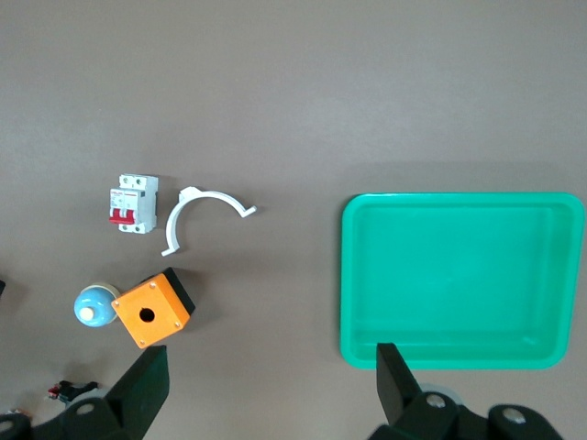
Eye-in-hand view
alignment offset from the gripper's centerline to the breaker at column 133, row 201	7.6 inches to the left, then 2.0 inches up
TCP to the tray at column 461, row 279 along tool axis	13.9 inches
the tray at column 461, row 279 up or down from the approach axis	down
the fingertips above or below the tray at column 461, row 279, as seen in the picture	below
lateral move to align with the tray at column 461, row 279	10.3 inches to the right
